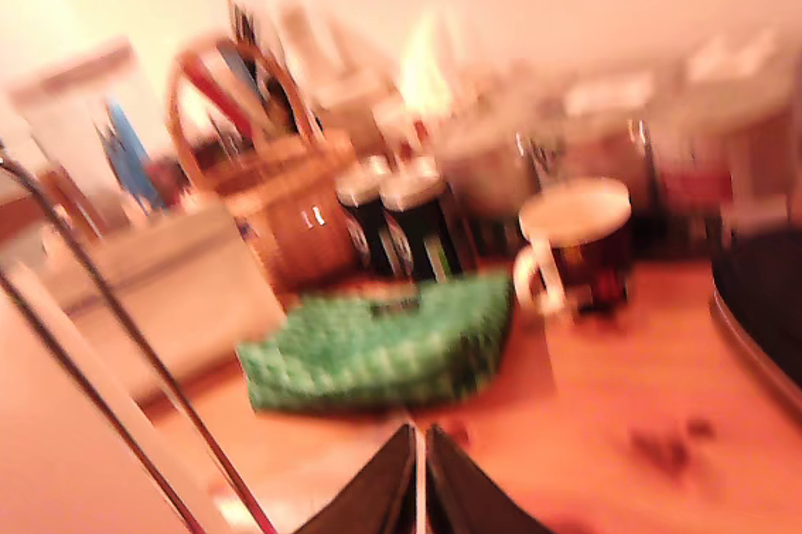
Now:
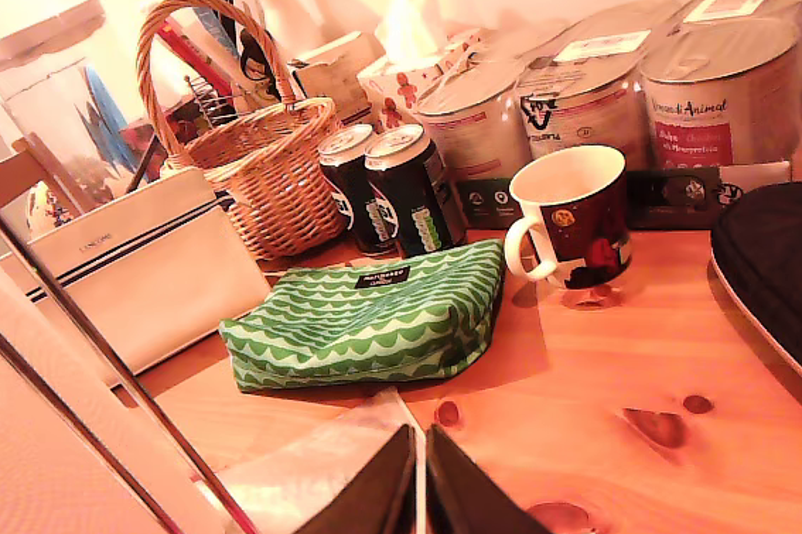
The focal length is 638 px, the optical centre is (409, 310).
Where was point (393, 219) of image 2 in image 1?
[407, 252]
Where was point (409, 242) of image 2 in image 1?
[421, 273]
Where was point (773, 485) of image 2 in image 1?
[772, 505]
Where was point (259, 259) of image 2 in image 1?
[275, 285]
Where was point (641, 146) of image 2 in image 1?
[646, 190]
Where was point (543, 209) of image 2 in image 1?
[553, 246]
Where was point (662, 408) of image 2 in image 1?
[665, 432]
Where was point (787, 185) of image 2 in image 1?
[785, 228]
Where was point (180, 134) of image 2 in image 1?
[203, 170]
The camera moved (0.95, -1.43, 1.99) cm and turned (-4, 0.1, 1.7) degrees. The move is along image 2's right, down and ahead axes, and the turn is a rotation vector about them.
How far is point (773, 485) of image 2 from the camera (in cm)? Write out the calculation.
In image 1: (772, 505)
Lens distortion: small
Corrected for the turn = (772, 505) rotated by (4, -0.1, -1.7) degrees = (769, 447)
Shift in y = 447 - 485 = -38 px
Pixels from centre = 447 - 310 = 137 px
Depth = (focal length · move down - pixels from centre · move ahead) / shift = (638 · (-1.43) - 137 · 1.99) / (-38) = (-912.34 - 272.63) / (-38) = -1184.97 / (-38) = 31.2 cm
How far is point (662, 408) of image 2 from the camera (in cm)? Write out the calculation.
In image 1: (665, 432)
Lens distortion: small
Corrected for the turn = (665, 432) rotated by (4, -0.1, -1.7) degrees = (664, 379)
Shift in y = 379 - 408 = -29 px
Pixels from centre = 379 - 310 = 69 px
Depth = (focal length · move down - pixels from centre · move ahead) / shift = (638 · (-1.43) - 69 · 1.99) / (-29) = (-912.34 - 137.31) / (-29) = -1049.65 / (-29) = 36.2 cm
